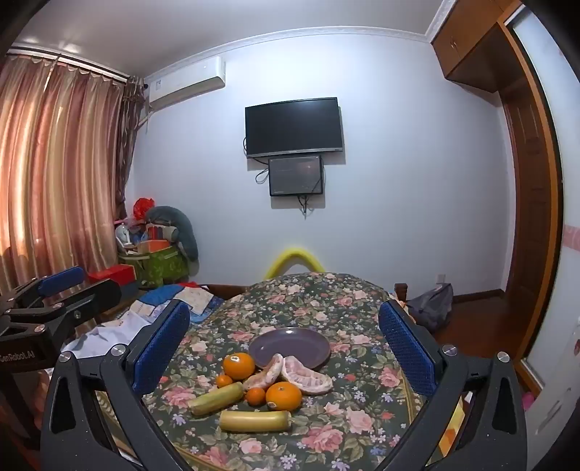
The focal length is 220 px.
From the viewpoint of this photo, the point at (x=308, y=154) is 156 centimetres away.
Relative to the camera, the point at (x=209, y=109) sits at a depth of 169 centimetres.
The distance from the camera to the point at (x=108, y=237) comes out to 149 centimetres.
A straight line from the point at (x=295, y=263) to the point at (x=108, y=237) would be 163 centimetres long.
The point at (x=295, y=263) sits 175 centimetres from the camera.
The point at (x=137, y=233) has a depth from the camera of 170 centimetres.
